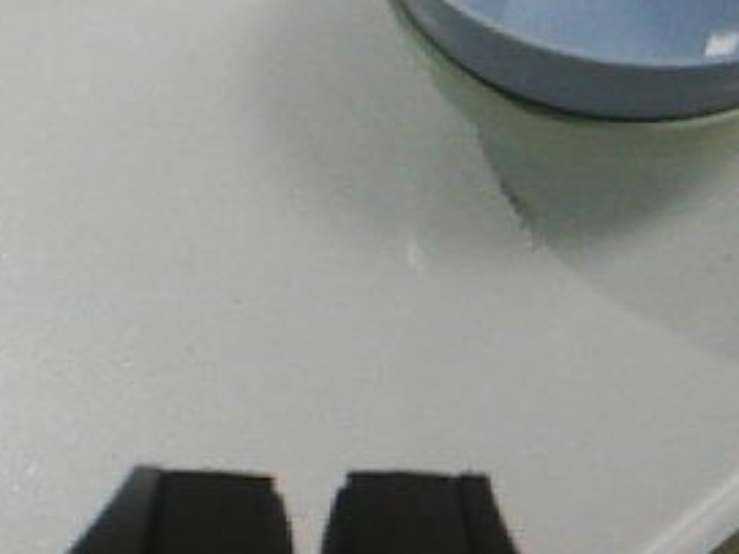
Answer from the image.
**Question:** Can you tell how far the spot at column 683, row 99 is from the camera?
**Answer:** 307 mm.

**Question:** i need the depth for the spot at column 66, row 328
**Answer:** 364 mm.

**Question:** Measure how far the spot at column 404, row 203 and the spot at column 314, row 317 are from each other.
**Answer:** 43 mm.

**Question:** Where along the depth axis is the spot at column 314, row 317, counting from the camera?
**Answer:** 360 mm.

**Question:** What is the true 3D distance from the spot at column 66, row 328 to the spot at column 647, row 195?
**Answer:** 163 mm.

